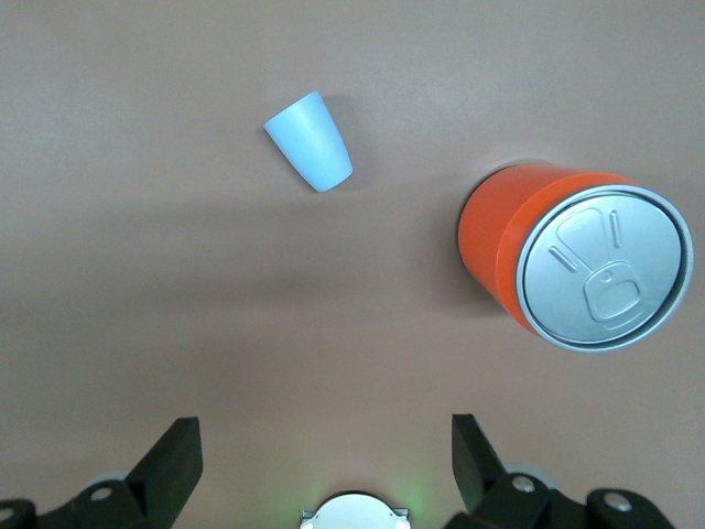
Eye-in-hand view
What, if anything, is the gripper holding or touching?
Nothing
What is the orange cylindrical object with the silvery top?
A can with a pull-tab lid
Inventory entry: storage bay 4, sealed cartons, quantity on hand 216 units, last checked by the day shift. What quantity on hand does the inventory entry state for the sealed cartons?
The entry states a quantity on hand of 216 units.
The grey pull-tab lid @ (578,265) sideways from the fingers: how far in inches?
Right: 8.7 in
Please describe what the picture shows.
The picture shows an orange can with a silvery pull-tab lid and a small light blue tapered object resembling a cup on a plain greyish-brown surface, with black gripper fingers at the lower edge.
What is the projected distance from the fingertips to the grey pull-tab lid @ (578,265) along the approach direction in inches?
9.3 in
